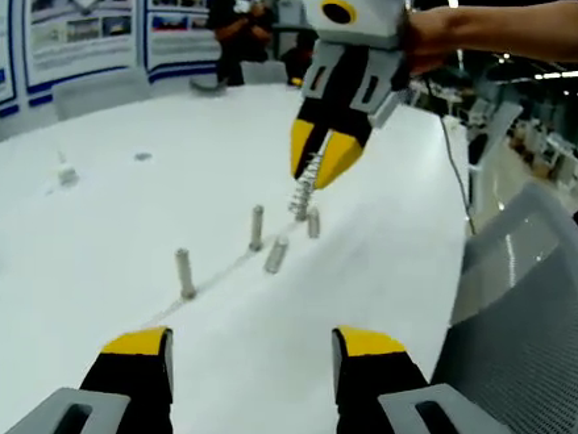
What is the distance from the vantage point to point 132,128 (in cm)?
66.0

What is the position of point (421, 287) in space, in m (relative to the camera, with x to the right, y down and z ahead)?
(0.163, 0.086, 0.306)

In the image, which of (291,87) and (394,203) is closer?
(394,203)

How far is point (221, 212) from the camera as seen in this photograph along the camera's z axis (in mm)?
385

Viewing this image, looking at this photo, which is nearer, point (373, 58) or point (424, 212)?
point (373, 58)

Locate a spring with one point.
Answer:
(303, 188)

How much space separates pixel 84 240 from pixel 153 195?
0.450 feet

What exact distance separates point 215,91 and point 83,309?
1063mm

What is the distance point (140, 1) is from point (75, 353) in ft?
7.900

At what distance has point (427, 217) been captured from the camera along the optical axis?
0.443 metres

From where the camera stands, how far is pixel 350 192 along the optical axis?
18.96 inches

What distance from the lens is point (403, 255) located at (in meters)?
0.353

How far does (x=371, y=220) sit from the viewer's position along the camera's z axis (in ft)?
1.364

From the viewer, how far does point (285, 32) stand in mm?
2639

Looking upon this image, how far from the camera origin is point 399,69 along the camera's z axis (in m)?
0.180

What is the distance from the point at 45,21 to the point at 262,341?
221.5 cm

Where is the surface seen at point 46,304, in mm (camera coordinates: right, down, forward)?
(-245, 98, 198)

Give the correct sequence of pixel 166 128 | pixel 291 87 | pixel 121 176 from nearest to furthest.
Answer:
1. pixel 121 176
2. pixel 166 128
3. pixel 291 87
